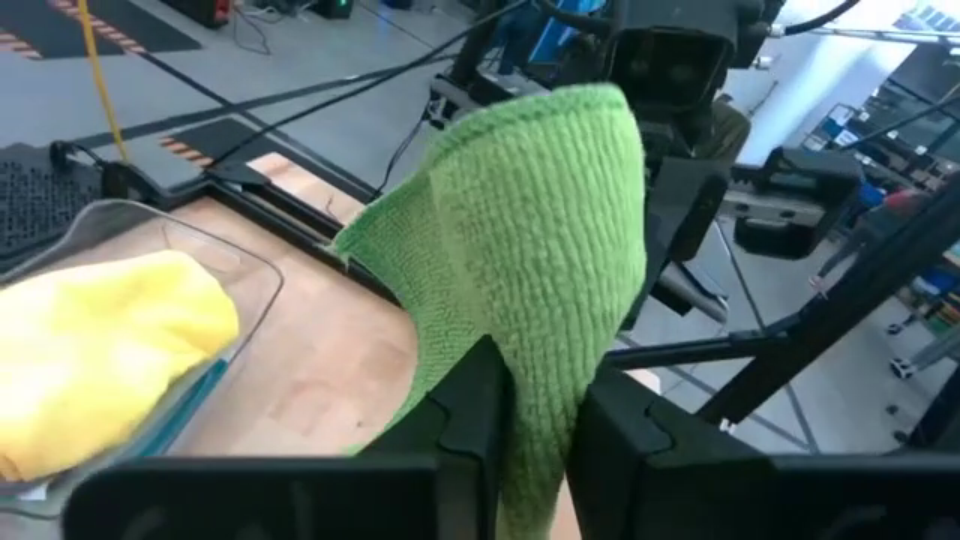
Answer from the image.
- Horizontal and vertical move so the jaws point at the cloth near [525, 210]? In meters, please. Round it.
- Left 0.00 m, up 0.04 m
